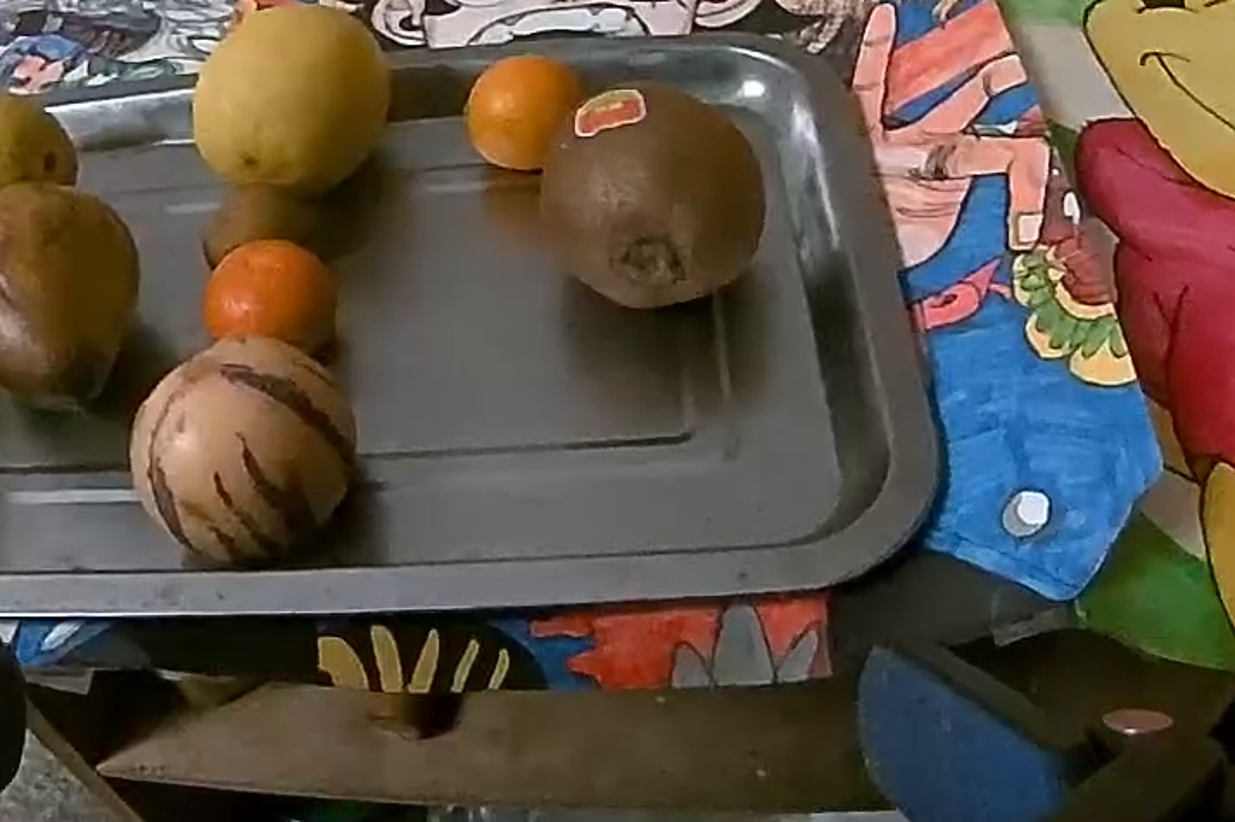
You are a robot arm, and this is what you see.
Where should a highlight box go to cover the yellow citrus, left or right?
[A] left
[B] right

A

If you widened the canvas to add room next to the kiwi on the side away from the yellow citrus, which edge would you extend, left or right?
[A] left
[B] right

B

